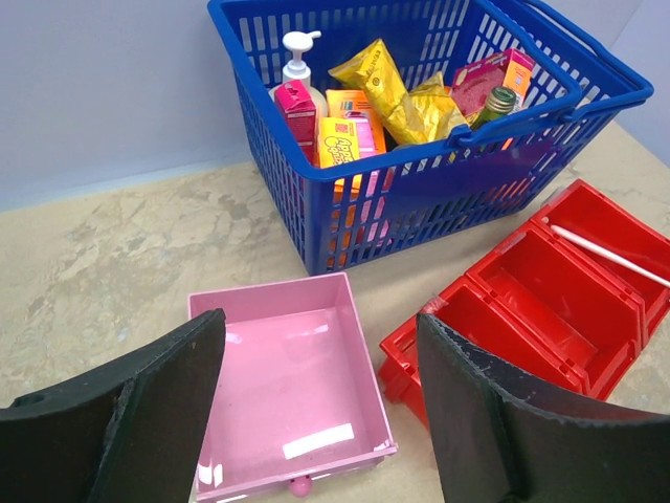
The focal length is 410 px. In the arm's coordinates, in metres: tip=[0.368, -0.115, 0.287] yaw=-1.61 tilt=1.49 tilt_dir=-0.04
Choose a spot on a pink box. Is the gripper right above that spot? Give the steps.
Pink box: pixel (298, 414)
Going straight down, the gripper lands at: (304, 463)
Offset right in the picture ~ -0.008 m
Offset up in the picture ~ 0.043 m
Picture right, in the arm's axes = (cos(yaw), sin(yaw)) = (cos(-1.61), sin(-1.61)) = (-0.039, -0.999)
Picture up, in the arm's axes = (-sin(yaw), cos(yaw)) = (0.999, -0.039)
Move = offset right * picture right + offset up * picture up = -0.008 * (-0.039, -0.999) + 0.043 * (0.999, -0.039) = (0.043, 0.006) m
Goal = tip + move = (0.368, -0.115) + (0.043, 0.006) = (0.411, -0.109) m
Length of the move = sqrt(0.043**2 + 0.006**2) = 0.043 m
Lined up (within 0.02 m)? 0.043 >= 0.02, so no
